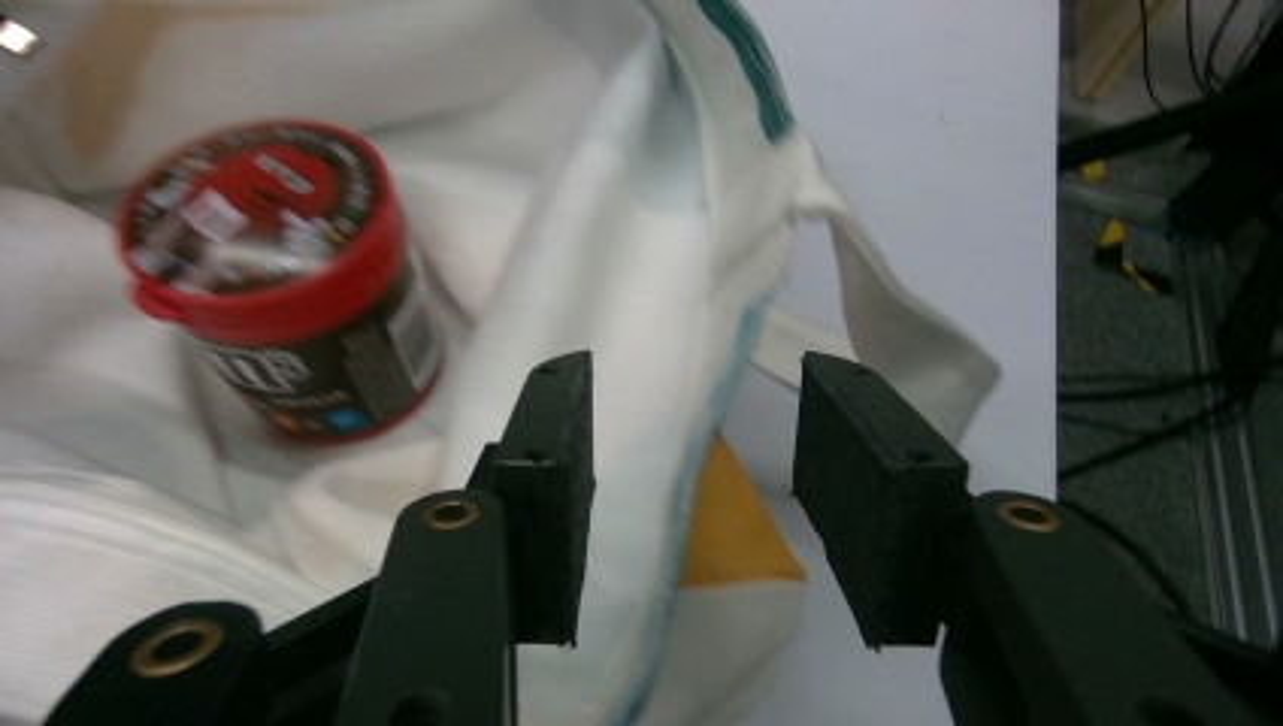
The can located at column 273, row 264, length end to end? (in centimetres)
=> about 8.7 centimetres
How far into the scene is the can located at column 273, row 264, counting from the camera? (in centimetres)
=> about 14.8 centimetres
